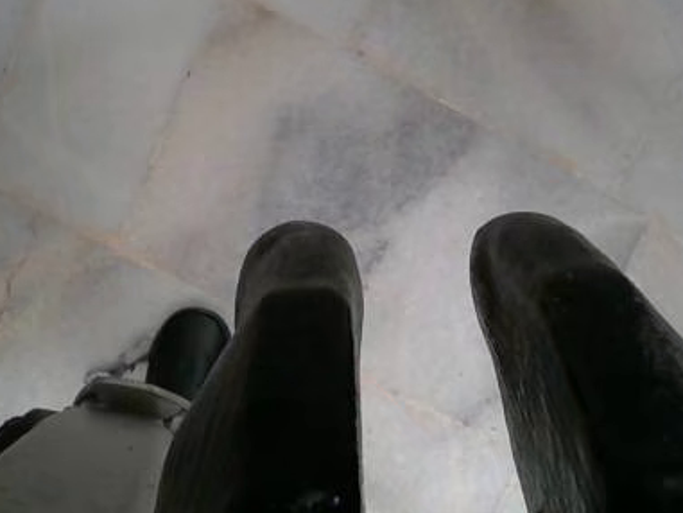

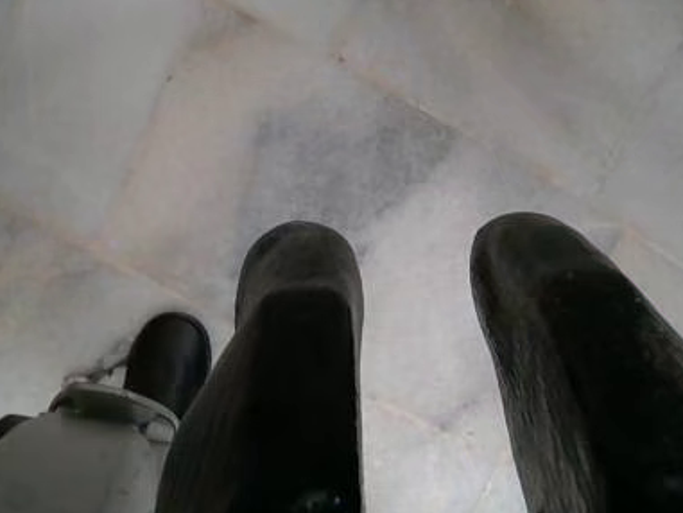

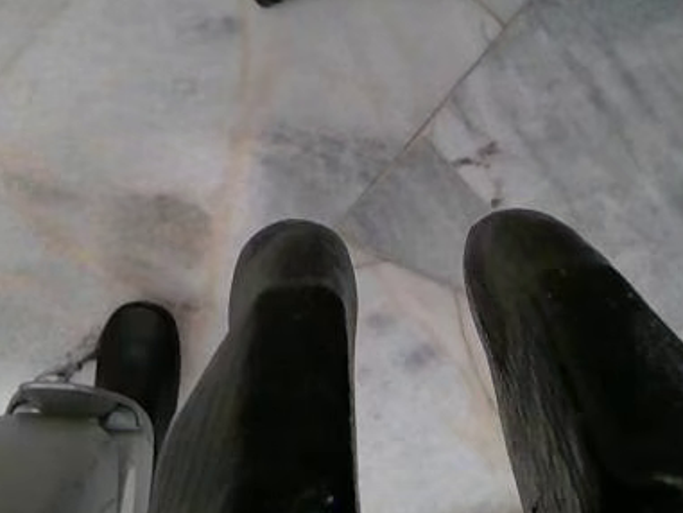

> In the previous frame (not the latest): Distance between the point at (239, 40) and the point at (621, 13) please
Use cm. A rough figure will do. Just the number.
36
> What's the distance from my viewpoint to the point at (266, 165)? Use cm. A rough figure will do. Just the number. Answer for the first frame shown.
64
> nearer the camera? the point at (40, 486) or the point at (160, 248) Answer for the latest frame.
point at (40, 486)
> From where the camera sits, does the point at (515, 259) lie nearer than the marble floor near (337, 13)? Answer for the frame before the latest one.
Yes.
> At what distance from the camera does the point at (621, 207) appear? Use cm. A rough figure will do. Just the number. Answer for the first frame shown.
67
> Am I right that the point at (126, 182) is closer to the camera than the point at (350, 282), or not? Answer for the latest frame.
No.
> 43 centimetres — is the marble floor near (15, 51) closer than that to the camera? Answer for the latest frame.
No.
